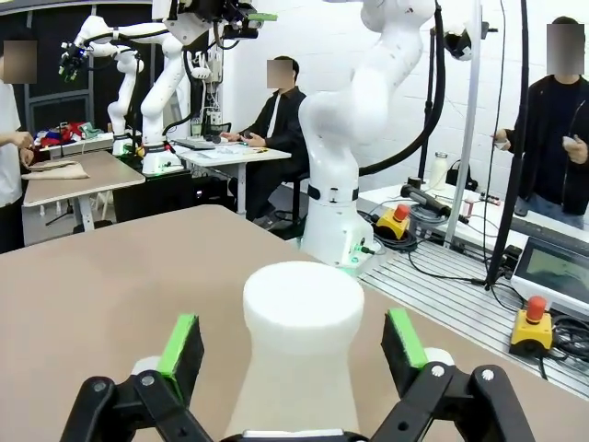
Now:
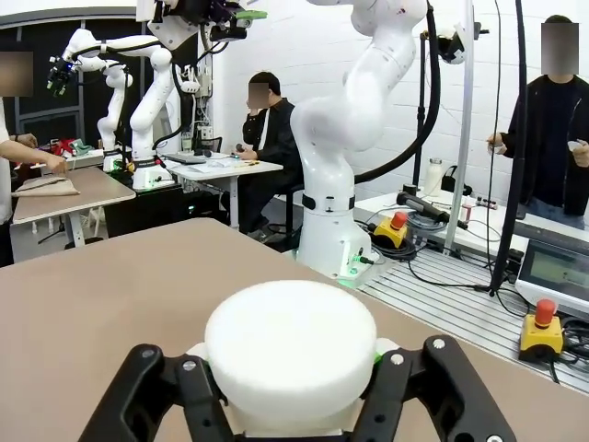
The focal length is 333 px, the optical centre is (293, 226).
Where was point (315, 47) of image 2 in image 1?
[326, 36]
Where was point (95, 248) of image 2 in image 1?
[104, 232]
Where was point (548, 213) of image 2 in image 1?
[546, 209]
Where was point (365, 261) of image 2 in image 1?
[367, 251]
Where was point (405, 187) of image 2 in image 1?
[410, 180]
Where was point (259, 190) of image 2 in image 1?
[267, 177]
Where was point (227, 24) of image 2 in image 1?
[239, 23]
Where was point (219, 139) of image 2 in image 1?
[228, 125]
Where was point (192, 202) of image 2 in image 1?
[200, 186]
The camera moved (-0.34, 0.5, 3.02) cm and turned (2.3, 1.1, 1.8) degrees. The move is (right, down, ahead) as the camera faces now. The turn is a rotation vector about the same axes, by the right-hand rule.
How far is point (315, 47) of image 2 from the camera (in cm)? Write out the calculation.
In image 1: (326, 36)
Lens distortion: too large to triangulate
Depth ≈ 299.2 cm
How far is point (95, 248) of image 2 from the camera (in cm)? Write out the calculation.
In image 1: (104, 232)
Lens distortion: too large to triangulate
Depth ≈ 55.9 cm
